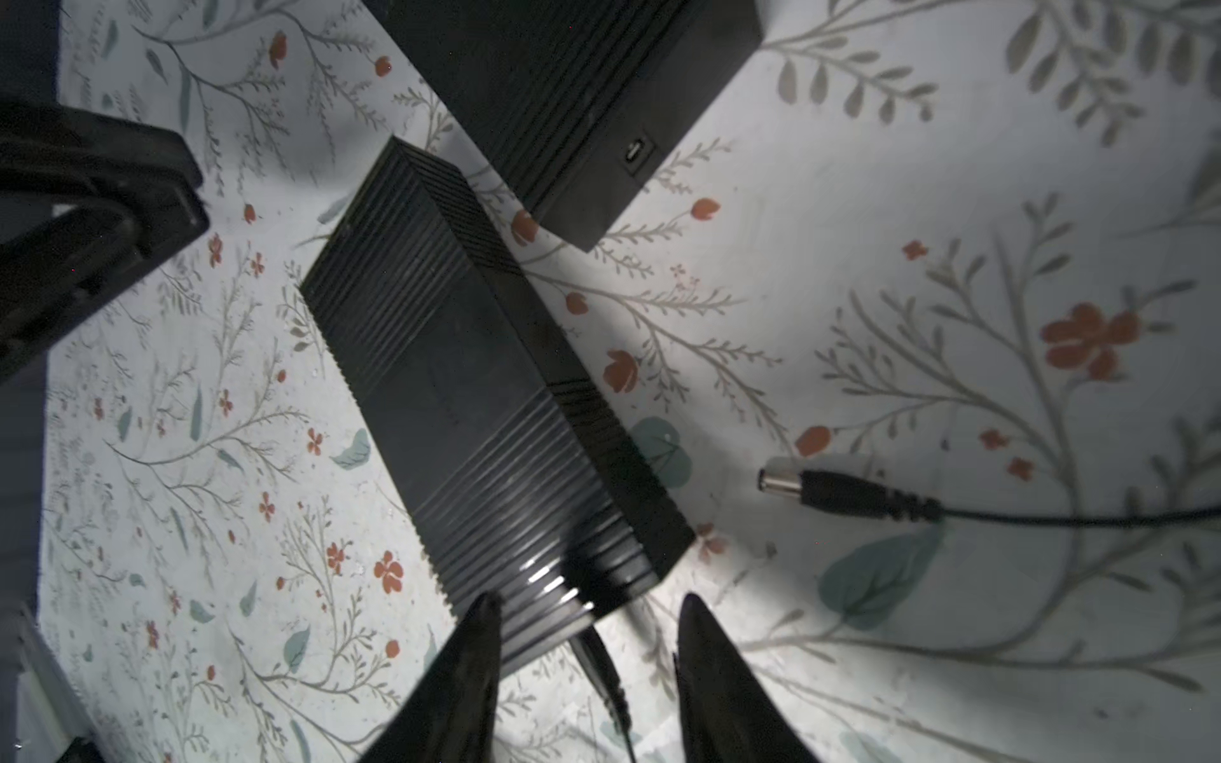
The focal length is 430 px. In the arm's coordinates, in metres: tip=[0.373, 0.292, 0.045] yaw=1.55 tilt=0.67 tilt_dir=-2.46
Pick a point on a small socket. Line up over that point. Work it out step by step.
Small socket: pixel (638, 151)
Where the gripper would land: (598, 601)
Error right in the image ≈ 0.007 m
Error up in the image ≈ 0.103 m
Image right, in the arm's axes = (cos(yaw), sin(yaw)) = (cos(1.55), sin(1.55)) = (0.021, 1.000)
Image up, in the arm's axes = (-sin(yaw), cos(yaw)) = (-1.000, 0.021)
Move = error right · image right + error up · image up = 0.007 · (0.021, 1.000) + 0.103 · (-1.000, 0.021) = (-0.103, 0.009) m
New position = tip + move = (0.373, 0.292) + (-0.103, 0.009) = (0.270, 0.301) m
Distance to move = √((-0.103)² + 0.009²) = 0.103 m
Lined up already (within 0.02 m)? 0.103 ≥ 0.02, so no
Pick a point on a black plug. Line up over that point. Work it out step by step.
Black plug: pixel (598, 657)
Where the gripper would land: (598, 601)
Error right in the image ≈ -0.010 m
Error up in the image ≈ -0.026 m
Image right, in the arm's axes = (cos(yaw), sin(yaw)) = (cos(1.55), sin(1.55)) = (0.021, 1.000)
Image up, in the arm's axes = (-sin(yaw), cos(yaw)) = (-1.000, 0.021)
Move = error right · image right + error up · image up = -0.010 · (0.021, 1.000) + (-0.026) · (-1.000, 0.021) = (0.026, -0.011) m
New position = tip + move = (0.373, 0.292) + (0.026, -0.011) = (0.399, 0.281) m
Distance to move = √(0.026² + (-0.011)²) = 0.028 m
Lined up already (within 0.02 m)? 0.028 ≥ 0.02, so no
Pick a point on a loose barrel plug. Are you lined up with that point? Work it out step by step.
Loose barrel plug: pixel (832, 491)
Where the gripper would land: (598, 601)
Error right in the image ≈ 0.049 m
Error up in the image ≈ 0.025 m
Image right, in the arm's axes = (cos(yaw), sin(yaw)) = (cos(1.55), sin(1.55)) = (0.021, 1.000)
Image up, in the arm's axes = (-sin(yaw), cos(yaw)) = (-1.000, 0.021)
Move = error right · image right + error up · image up = 0.049 · (0.021, 1.000) + 0.025 · (-1.000, 0.021) = (-0.024, 0.050) m
New position = tip + move = (0.373, 0.292) + (-0.024, 0.050) = (0.349, 0.342) m
Distance to move = √((-0.024)² + 0.050²) = 0.055 m
Lined up (within 0.02 m)? 0.055 ≥ 0.02, so no
